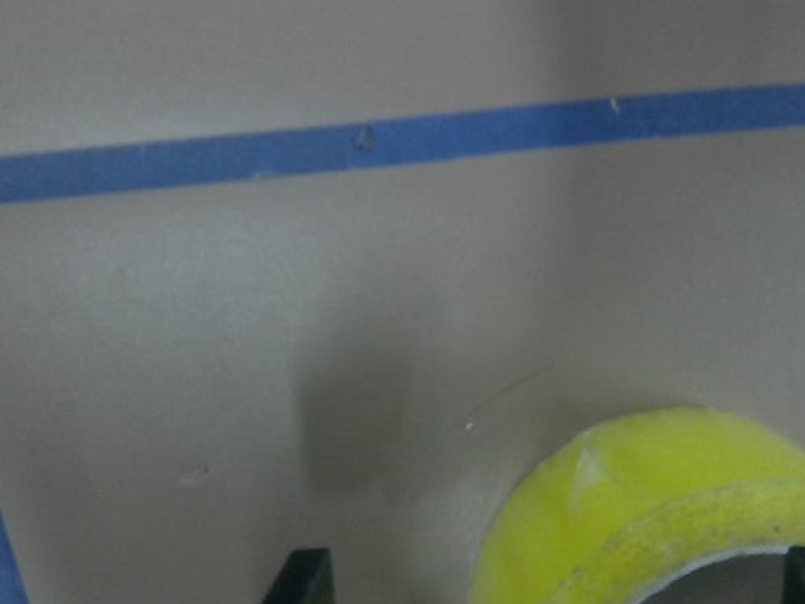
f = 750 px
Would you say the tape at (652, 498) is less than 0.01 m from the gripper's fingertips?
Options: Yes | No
No
